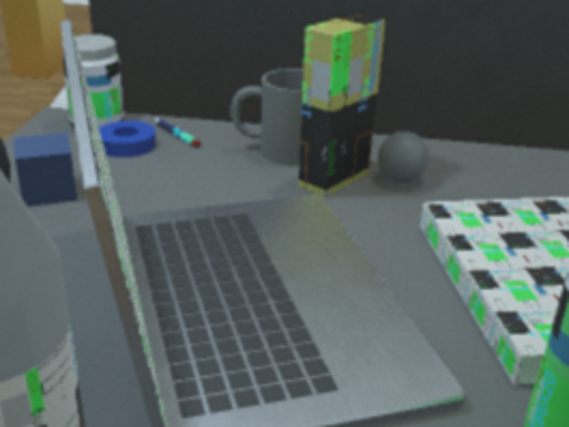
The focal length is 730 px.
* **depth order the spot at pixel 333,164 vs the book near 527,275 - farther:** The spot at pixel 333,164.
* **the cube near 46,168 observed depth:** 737 millimetres.
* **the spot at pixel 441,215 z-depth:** 704 millimetres.
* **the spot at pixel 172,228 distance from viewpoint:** 695 millimetres.
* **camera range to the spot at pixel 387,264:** 675 millimetres.
